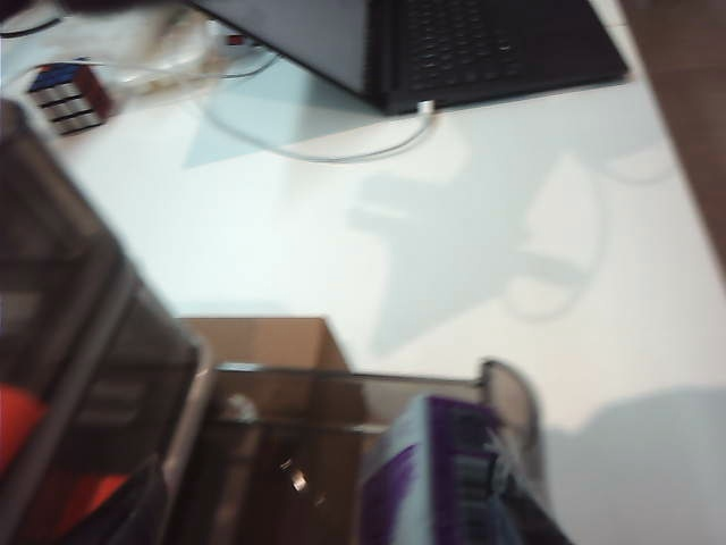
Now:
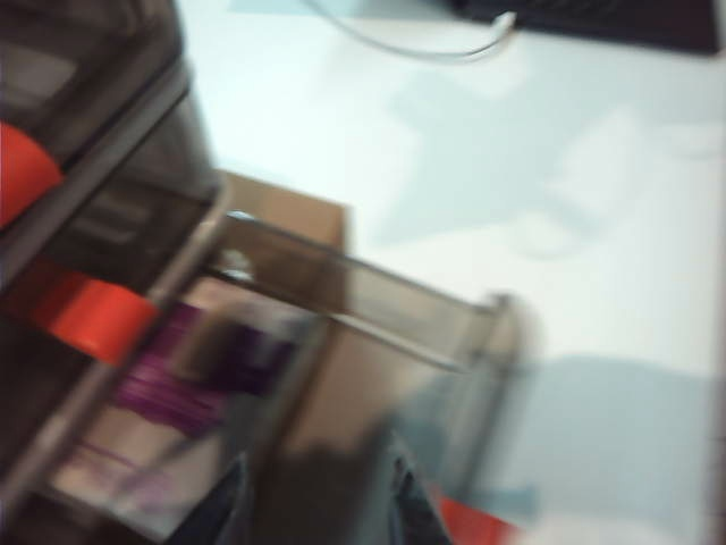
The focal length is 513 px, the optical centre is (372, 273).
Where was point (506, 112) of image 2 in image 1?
[452, 185]
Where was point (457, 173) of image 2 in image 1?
[425, 251]
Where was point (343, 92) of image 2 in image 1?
[301, 210]
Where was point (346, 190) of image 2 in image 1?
[328, 297]
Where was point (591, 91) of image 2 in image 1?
[522, 144]
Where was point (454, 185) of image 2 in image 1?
[425, 263]
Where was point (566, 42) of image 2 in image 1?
[486, 109]
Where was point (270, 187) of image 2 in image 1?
[252, 322]
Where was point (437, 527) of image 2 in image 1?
on the gripper
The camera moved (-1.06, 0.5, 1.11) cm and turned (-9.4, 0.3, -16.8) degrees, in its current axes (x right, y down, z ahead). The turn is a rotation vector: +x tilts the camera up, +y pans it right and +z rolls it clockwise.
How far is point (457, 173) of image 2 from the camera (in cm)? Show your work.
Match in image 1: (425, 251)
Lens distortion: small
Corrected for the turn = (425, 251) rotated by (9.4, -0.3, 16.8) degrees = (440, 183)
Shift in x = 440 − 457 = -17 px
Pixels from centre = 440 − 372 = 68 px
Depth = (focal length × move right − pixels from centre × move ahead) ÷ shift = (513 × (-1.06) − 68 × 1.11) ÷ (-17) = (-543.78 − 75.48) ÷ (-17) = -619.26 ÷ (-17) = 36.4 cm
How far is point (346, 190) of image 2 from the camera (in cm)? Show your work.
Match in image 1: (328, 297)
Lens distortion: small
Corrected for the turn = (328, 297) rotated by (9.4, -0.3, 16.8) degrees = (332, 199)
Shift in x = 332 − 346 = -14 px
Pixels from centre = 332 − 372 = -40 px
Depth = (focal length × move right − pixels from centre × move ahead) ÷ shift = (513 × (-1.06) − (-40) × 1.11) ÷ (-14) = (-543.78 − (-44.4)) ÷ (-14) = -499.38 ÷ (-14) = 35.7 cm
